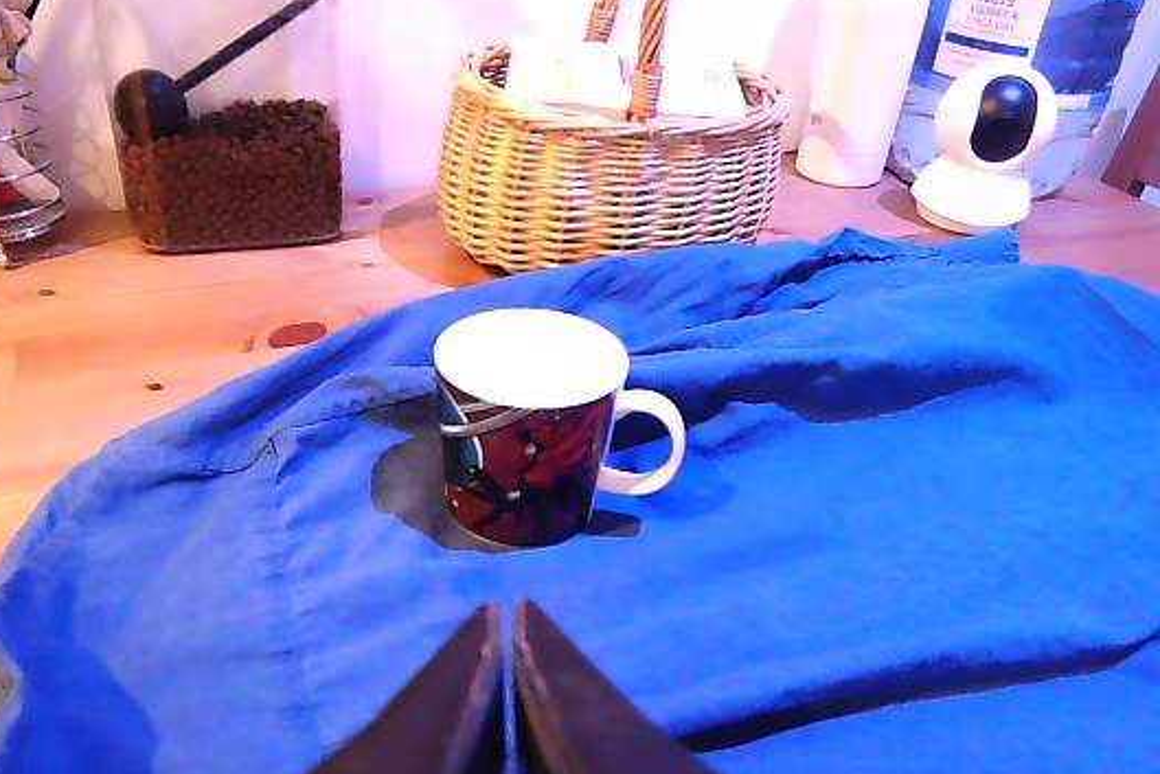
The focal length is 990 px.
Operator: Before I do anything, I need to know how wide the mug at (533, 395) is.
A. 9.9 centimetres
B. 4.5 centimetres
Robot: A
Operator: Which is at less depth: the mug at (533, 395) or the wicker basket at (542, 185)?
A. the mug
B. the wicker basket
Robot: A
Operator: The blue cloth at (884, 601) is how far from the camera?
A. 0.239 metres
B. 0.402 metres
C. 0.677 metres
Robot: B
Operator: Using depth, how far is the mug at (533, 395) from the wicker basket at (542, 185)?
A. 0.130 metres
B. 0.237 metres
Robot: B
